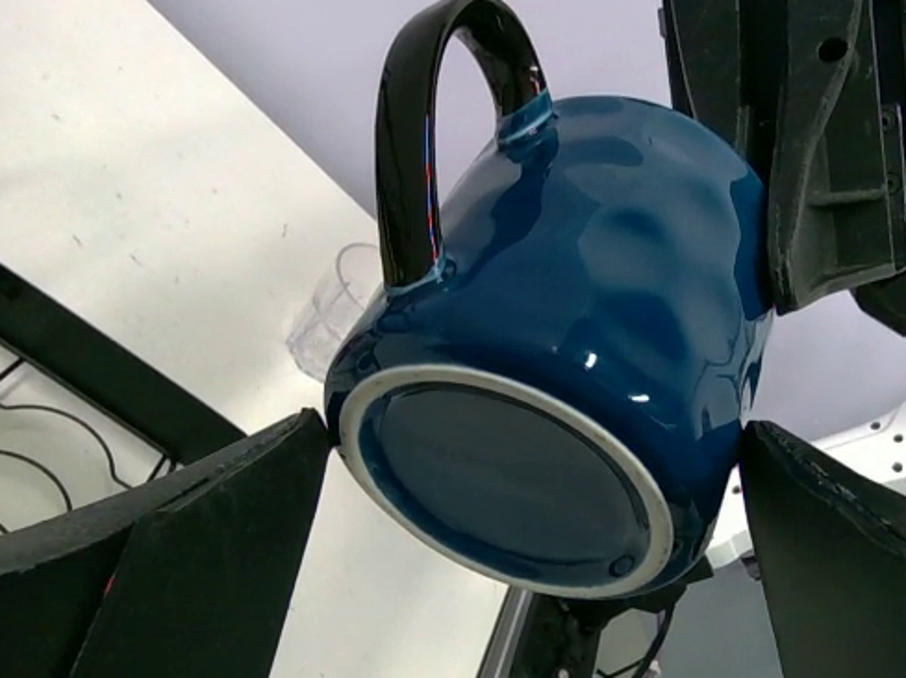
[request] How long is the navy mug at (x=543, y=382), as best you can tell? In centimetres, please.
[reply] 10.8
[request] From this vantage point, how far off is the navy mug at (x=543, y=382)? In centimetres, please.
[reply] 11.3
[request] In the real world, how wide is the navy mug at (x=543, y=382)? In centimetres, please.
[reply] 7.6
